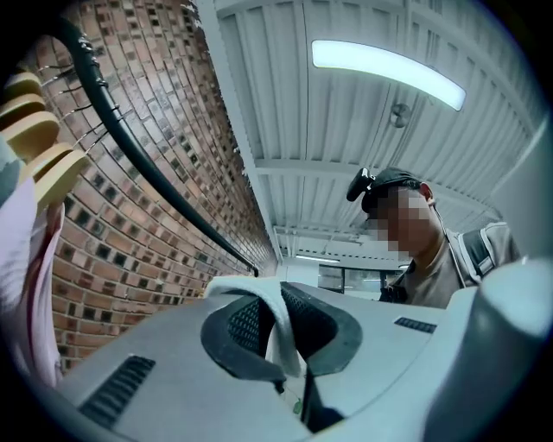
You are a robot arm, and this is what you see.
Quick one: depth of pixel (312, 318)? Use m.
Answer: 0.067 meters
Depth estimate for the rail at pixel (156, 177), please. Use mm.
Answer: 145 millimeters
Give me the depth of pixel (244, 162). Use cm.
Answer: 122.9 centimeters
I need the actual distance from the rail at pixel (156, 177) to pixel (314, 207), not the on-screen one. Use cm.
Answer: 233.9 centimeters
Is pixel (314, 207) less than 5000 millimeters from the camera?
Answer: Yes
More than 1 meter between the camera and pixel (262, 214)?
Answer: Yes
